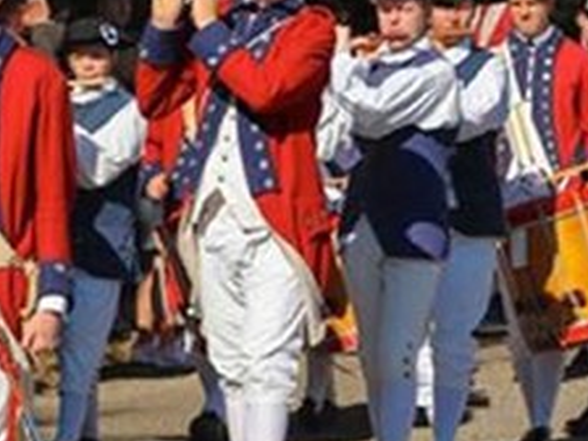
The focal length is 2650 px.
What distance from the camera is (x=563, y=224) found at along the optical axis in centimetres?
1180

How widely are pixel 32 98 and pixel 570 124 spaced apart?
5.74 meters

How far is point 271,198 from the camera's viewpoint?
9.22 m

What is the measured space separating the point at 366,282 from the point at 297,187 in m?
1.49

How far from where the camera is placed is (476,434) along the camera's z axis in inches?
517

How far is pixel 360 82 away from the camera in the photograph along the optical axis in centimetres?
1020

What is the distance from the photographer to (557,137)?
12.8m

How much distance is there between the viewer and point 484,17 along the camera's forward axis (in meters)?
14.7

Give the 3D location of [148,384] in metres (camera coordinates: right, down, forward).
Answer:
(-0.85, 0.96, 15.67)

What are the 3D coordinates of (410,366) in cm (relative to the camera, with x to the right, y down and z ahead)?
(46, 57, 1043)

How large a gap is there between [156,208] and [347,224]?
8.49 ft

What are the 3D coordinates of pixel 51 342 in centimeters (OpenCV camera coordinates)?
(-67, 34, 740)

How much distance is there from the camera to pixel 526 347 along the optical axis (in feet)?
39.1

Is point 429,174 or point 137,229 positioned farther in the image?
point 137,229

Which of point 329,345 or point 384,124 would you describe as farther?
point 329,345

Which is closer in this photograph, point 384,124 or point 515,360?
point 384,124

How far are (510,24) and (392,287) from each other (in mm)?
3231

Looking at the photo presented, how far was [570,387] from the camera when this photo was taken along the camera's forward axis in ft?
50.7

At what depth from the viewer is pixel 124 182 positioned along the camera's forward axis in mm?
12109

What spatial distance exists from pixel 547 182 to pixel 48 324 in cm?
561

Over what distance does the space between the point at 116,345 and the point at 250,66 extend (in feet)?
28.1
